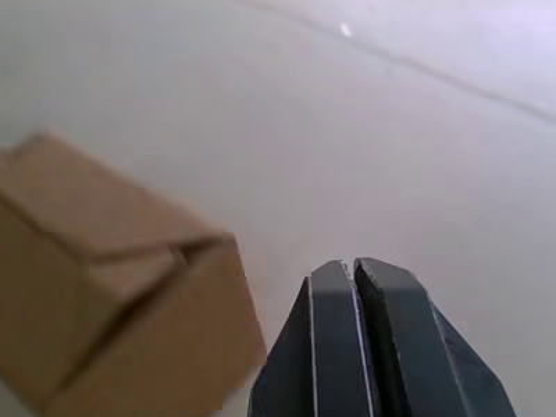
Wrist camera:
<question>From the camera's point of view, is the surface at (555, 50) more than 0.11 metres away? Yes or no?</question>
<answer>Yes.</answer>
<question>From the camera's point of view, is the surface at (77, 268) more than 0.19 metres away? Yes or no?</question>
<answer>No.</answer>
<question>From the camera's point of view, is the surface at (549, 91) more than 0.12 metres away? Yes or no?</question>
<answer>Yes.</answer>
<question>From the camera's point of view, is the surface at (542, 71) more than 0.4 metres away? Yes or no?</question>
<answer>No.</answer>
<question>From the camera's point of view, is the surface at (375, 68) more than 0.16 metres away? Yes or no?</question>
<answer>Yes.</answer>
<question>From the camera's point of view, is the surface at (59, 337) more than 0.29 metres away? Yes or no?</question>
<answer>No.</answer>
